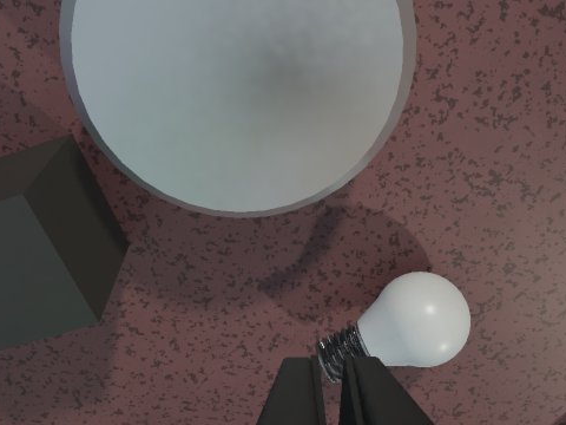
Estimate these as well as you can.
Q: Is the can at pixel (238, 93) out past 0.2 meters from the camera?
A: Nope
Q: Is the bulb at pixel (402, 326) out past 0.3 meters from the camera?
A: Nope
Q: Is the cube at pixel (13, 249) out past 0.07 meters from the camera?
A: Yep
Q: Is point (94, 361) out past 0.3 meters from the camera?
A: Nope
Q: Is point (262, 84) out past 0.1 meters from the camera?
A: Yep
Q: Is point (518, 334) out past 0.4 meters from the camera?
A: Nope
